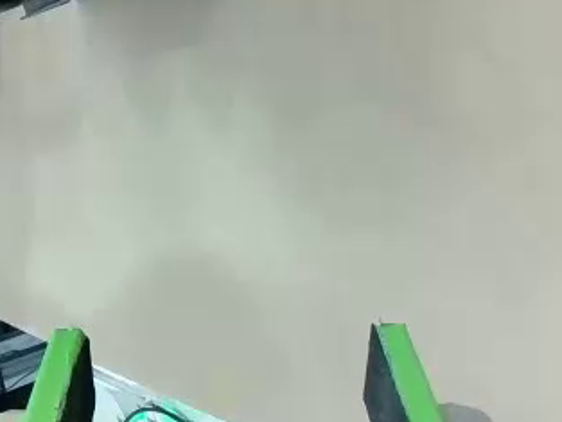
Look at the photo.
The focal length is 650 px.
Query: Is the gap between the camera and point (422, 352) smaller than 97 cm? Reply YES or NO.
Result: YES.
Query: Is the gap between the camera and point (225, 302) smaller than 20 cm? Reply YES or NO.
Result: NO.
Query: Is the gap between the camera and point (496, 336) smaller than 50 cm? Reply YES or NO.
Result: YES.
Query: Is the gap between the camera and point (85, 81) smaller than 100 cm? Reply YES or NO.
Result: YES.
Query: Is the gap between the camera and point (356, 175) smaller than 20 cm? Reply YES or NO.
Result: NO.
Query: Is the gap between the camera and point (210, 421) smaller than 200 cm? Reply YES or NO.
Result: YES.
